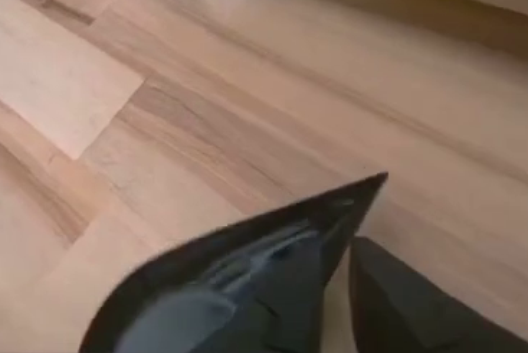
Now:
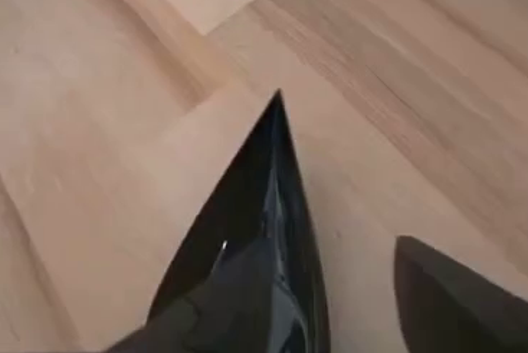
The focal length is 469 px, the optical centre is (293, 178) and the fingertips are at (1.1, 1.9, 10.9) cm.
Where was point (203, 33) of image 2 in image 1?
[75, 157]
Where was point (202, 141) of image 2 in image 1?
[85, 278]
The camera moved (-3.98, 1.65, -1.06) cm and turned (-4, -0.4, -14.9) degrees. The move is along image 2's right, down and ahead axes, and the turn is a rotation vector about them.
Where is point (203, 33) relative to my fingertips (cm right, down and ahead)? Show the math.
In image 1: (75, 157)
Lens distortion: small
With the camera's turn undone = (75, 157) rotated by (4, 0.4, 14.9) degrees = (94, 69)
Disparity in x = 94 − 203 = -109 px
Pixels from centre = 94 − 293 = -199 px
Depth = (focal length × move right − pixels from centre × move ahead) / disparity = (469 × (-3.98) − (-199) × (-1.06)) / (-109) = (-1866.62 − 210.94) / (-109) = -2077.56 / (-109) = 19.1 cm
Right of the camera = (x − centre x) × depth / focal length = (203 − 293) × 19.1 / 469 = -3.7 cm
Down from the camera = (y − centre y) × depth / focal length = (33 − 178) × 19.1 / 469 = -5.9 cm
Offset = (right, down, depth) − fingertips = (-3.7, -5.9, 19.1) − (1.1, 1.9, 10.9) = (-4.8, -7.8, 8.2) cm
Between the fingers? no
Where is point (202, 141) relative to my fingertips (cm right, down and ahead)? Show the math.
In image 1: (85, 278)
Lens distortion: small
With the camera's turn undone = (85, 278) rotated by (4, 0.4, 14.9) degrees = (76, 189)
Disparity in x = 76 − 202 = -126 px
Pixels from centre = 76 − 293 = -217 px
Depth = (focal length × move right − pixels from centre × move ahead) / disparity = (469 × (-3.98) − (-217) × (-1.06)) / (-126) = (-1866.62 − 230.02) / (-126) = -2096.64 / (-126) = 16.6 cm
Right of the camera = (x − centre x) × depth / focal length = (202 − 293) × 16.6 / 469 = -3.2 cm
Down from the camera = (y − centre y) × depth / focal length = (141 − 178) × 16.6 / 469 = -1.3 cm
Offset = (right, down, depth) − fingertips = (-3.2, -1.3, 16.6) − (1.1, 1.9, 10.9) = (-4.3, -3.2, 5.7) cm
Between the fingers? no
